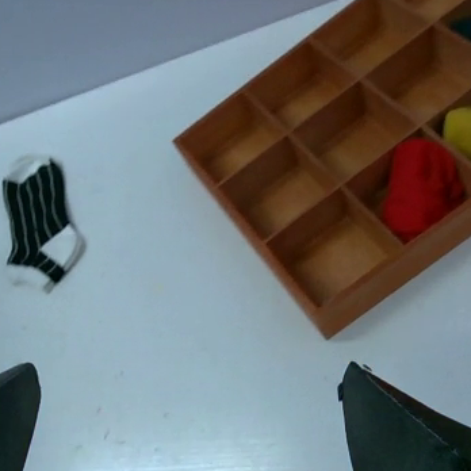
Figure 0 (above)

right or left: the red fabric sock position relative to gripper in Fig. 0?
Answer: Right.
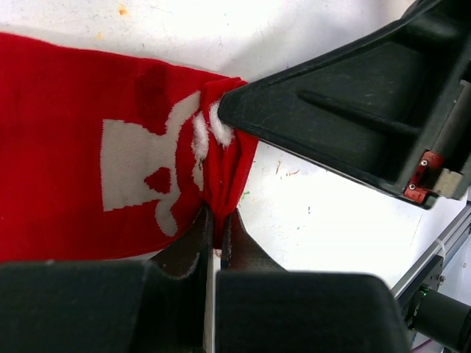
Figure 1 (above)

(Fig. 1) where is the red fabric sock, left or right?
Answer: Left.
